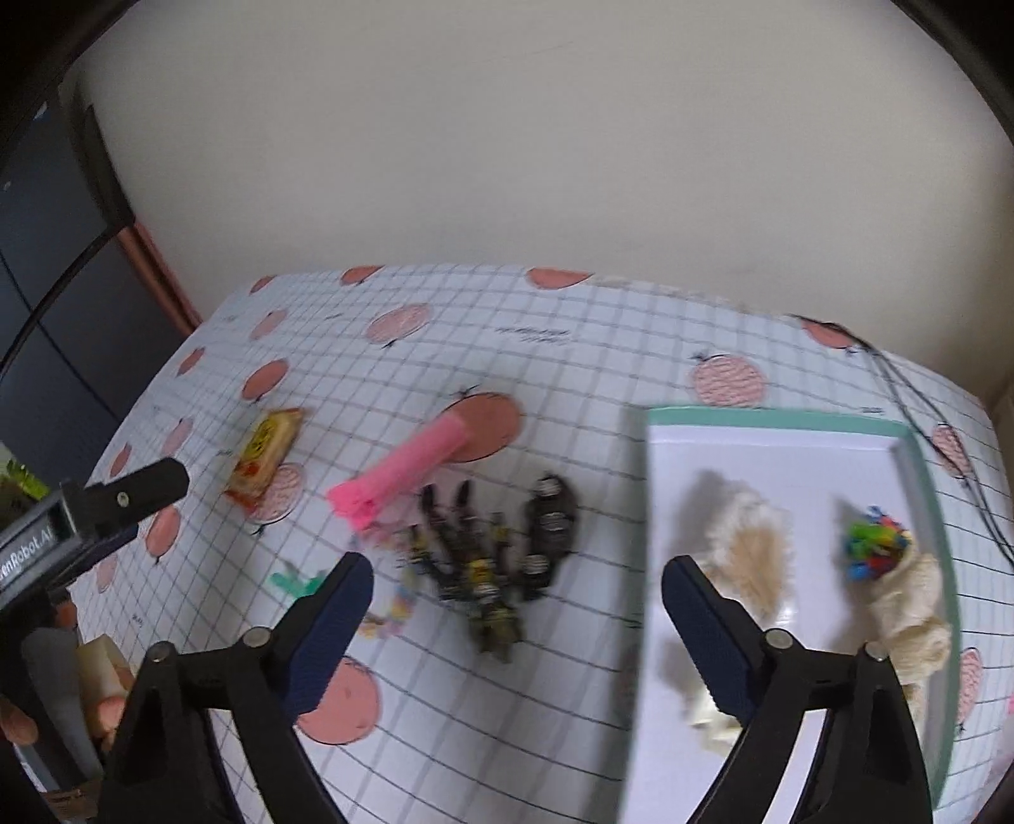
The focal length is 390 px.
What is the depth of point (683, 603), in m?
0.090
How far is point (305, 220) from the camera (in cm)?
53.0
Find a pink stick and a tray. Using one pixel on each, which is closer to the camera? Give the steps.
Pink stick: at (357, 499), depth ≈ 23.6 cm
Tray: at (822, 468), depth ≈ 21.0 cm
Compare the depths: 21.0 < 23.6
Answer: tray
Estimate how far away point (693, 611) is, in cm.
8.4
